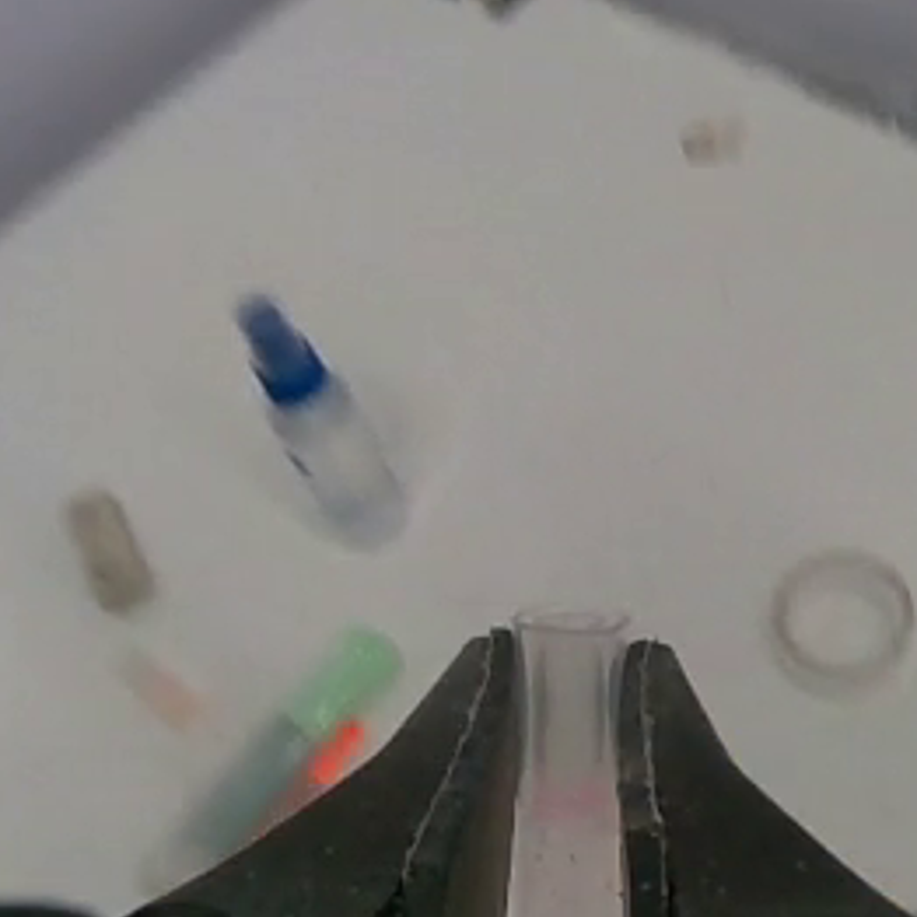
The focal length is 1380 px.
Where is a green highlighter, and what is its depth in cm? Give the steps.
Pixel: (355, 677)
Edges: (185, 856), (388, 638)
Size in pixels = √((388 − 185)² + (856 − 638)²) = 298 px
True size ≈ 10.8 cm
Depth = focal length × true size / size in pixels = 1380 × 10.8 / 298 = 50.0 cm
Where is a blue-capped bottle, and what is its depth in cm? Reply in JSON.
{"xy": [330, 442], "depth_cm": 49.8}
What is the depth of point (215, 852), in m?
0.49
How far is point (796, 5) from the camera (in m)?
0.67
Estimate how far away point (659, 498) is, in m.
0.55
